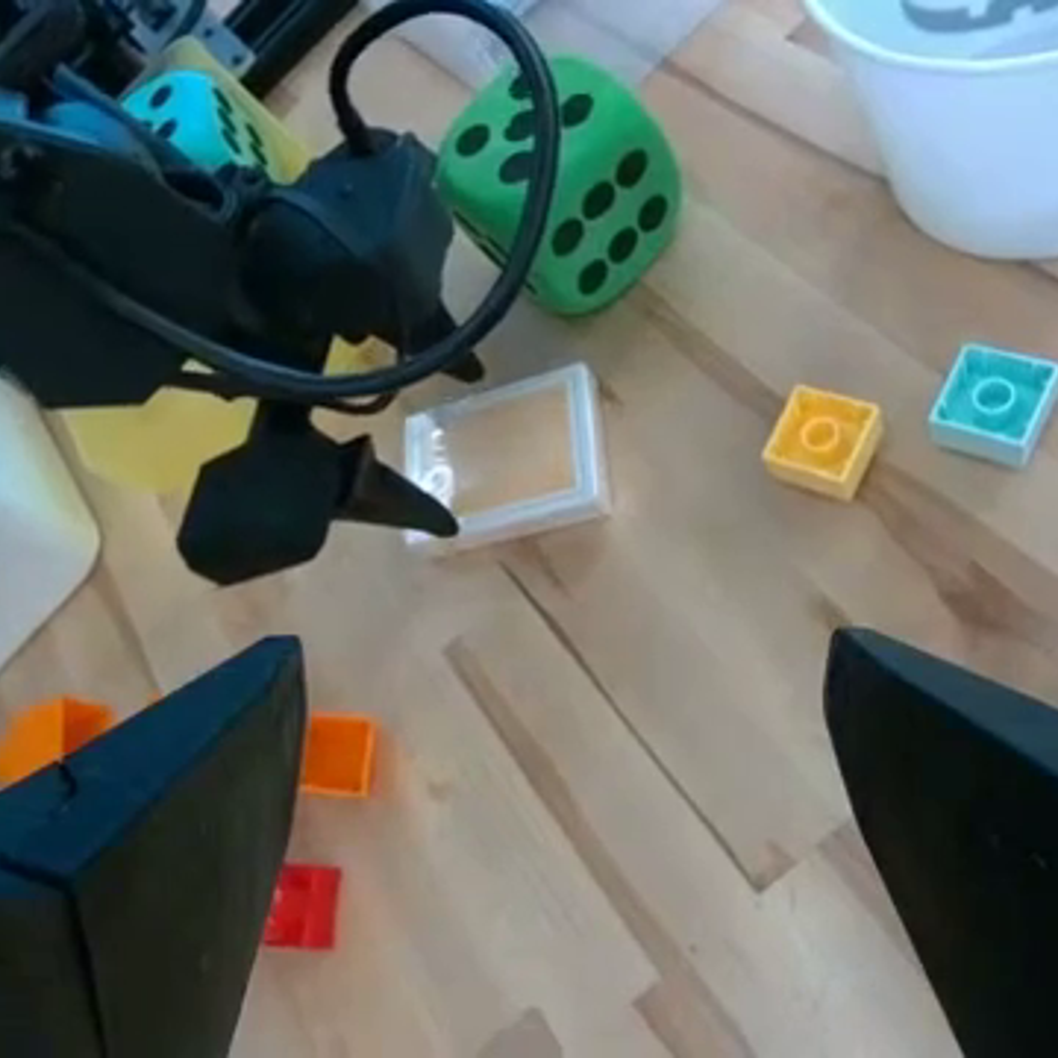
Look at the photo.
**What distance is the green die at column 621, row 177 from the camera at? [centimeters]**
Somewhere near 39.1 centimeters.

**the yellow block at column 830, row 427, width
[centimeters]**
It measures about 3.6 centimeters.

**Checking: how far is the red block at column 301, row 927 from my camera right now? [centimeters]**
It's 37.2 centimeters away.

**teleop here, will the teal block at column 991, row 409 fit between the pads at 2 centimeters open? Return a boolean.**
false

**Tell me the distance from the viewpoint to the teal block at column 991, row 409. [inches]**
I'd estimate 12.7 inches.

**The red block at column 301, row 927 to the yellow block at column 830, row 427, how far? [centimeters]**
About 27.6 centimeters, straight-line.

